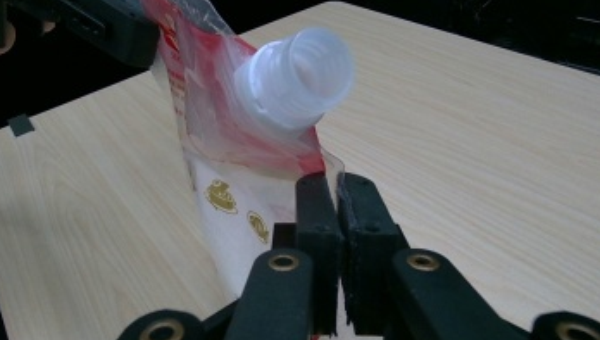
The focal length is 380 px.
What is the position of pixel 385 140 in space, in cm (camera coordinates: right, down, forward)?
(8.4, -2.9, 37.1)

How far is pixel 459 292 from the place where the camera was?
2.44 inches

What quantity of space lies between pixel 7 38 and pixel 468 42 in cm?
51.2

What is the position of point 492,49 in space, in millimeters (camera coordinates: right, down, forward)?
(256, -160, 500)

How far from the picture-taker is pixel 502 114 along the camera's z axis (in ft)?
1.28

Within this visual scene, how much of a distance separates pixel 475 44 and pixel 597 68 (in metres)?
1.43

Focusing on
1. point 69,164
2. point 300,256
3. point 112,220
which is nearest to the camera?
point 300,256

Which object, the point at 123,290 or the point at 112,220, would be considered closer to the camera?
the point at 123,290

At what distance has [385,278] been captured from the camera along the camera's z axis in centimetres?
7.6

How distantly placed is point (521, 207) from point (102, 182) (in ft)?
1.21

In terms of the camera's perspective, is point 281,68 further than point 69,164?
No

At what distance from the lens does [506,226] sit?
283 millimetres

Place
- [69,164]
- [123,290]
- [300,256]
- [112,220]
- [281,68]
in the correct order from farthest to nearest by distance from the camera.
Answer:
[69,164]
[112,220]
[123,290]
[281,68]
[300,256]

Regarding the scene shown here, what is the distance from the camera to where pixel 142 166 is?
0.37 metres

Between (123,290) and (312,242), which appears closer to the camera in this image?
(312,242)

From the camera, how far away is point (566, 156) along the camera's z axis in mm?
337

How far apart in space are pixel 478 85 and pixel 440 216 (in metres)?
0.22

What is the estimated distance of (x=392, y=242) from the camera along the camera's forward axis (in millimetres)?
78

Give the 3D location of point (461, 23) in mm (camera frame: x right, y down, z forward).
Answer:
(709, -643, 1655)

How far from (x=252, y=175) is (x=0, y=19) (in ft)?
0.56

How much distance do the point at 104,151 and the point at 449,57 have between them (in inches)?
16.88

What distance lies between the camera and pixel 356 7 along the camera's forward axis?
2.098 ft

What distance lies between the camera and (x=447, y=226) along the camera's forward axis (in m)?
0.29
